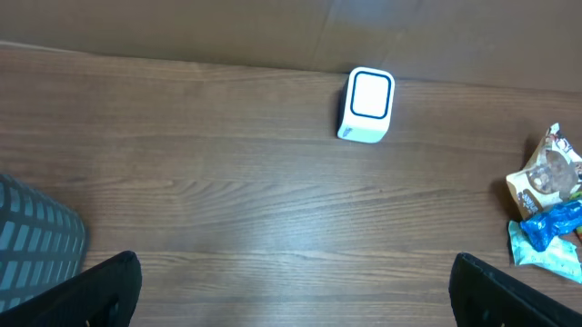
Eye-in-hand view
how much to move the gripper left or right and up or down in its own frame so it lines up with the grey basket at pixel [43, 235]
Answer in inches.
left: 11.2, down: 5.8
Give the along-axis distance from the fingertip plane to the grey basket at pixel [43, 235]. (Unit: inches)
7.5
